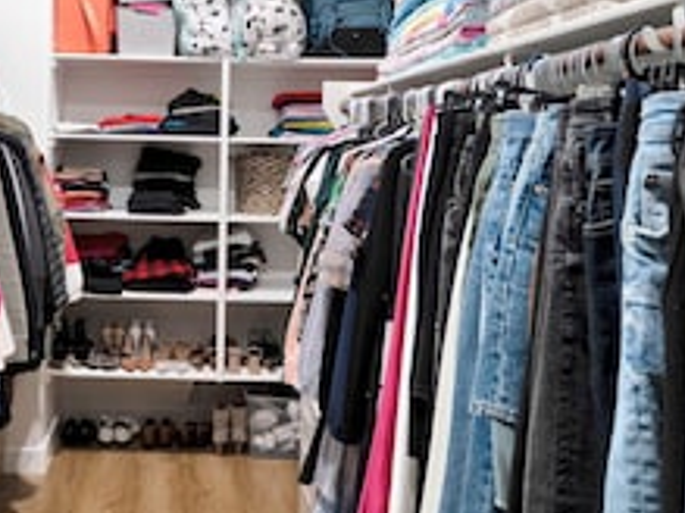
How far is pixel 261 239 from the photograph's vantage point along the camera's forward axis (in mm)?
3909

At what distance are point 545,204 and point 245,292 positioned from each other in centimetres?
260

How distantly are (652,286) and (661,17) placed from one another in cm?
61

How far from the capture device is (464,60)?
1.86m

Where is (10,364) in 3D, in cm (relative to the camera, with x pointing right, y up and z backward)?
(-89, -29, -208)

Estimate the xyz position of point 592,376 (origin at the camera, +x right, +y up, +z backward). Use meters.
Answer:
(0.26, -0.13, -1.02)

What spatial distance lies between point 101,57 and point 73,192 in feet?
2.00

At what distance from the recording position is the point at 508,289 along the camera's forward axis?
115 centimetres

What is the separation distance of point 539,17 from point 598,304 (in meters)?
0.78

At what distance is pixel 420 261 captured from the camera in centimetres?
148

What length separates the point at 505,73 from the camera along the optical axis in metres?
1.59

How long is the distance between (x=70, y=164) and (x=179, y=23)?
0.85 meters

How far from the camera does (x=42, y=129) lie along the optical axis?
317cm

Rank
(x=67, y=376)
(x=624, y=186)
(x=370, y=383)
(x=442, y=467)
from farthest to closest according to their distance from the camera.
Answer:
(x=67, y=376)
(x=370, y=383)
(x=442, y=467)
(x=624, y=186)

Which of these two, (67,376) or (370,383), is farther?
(67,376)

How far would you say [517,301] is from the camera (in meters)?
1.14

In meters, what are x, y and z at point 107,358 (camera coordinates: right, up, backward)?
(-1.06, -0.45, -3.55)

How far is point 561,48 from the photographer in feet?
5.28

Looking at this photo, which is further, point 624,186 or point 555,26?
point 555,26

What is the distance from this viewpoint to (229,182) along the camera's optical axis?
12.2 ft

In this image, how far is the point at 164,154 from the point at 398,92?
1.50 m

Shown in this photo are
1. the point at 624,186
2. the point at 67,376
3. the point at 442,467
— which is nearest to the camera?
the point at 624,186
